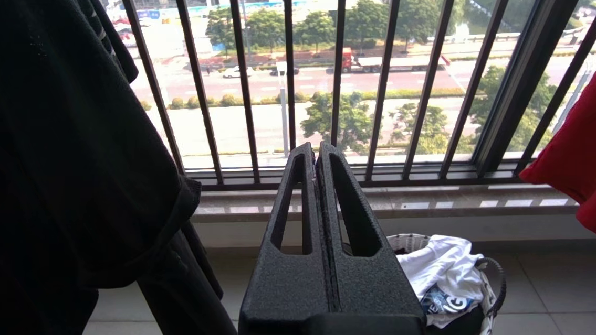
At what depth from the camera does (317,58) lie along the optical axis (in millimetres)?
975

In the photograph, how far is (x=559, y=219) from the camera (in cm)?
122.9

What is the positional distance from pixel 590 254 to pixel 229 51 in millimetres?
1514

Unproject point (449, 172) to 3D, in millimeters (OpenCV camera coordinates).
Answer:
(536, 17, 1244)

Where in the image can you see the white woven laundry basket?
[494,290]

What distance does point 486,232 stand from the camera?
50.29 inches

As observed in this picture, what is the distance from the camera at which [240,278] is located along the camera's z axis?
1.316m

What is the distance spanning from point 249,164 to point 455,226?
0.776 metres

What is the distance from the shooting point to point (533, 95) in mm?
1083

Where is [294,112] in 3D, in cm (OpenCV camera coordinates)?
(-1.4, -17.1, 107.3)

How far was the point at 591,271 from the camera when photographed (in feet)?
4.242

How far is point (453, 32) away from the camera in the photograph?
0.933 m

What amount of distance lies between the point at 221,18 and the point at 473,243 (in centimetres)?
118.3

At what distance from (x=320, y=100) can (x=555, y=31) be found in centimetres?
65.3

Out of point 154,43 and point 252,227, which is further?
point 252,227

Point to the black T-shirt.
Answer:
(42, 131)

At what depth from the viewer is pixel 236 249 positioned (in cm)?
135.2

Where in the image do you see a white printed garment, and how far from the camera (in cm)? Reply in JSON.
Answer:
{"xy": [442, 268], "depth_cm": 93.5}

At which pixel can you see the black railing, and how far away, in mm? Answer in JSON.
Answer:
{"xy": [289, 69], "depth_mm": 976}
